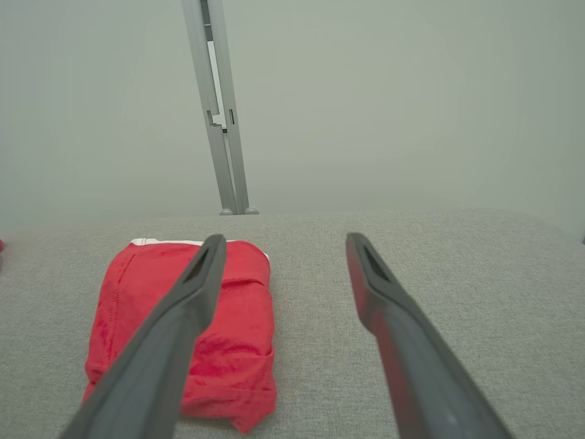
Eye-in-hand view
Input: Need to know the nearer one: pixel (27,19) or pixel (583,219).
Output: pixel (27,19)
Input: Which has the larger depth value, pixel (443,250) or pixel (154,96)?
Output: pixel (154,96)
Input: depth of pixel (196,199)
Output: 82.8 cm
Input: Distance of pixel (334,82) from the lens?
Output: 68.0 cm
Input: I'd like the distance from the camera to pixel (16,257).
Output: 41.7 cm
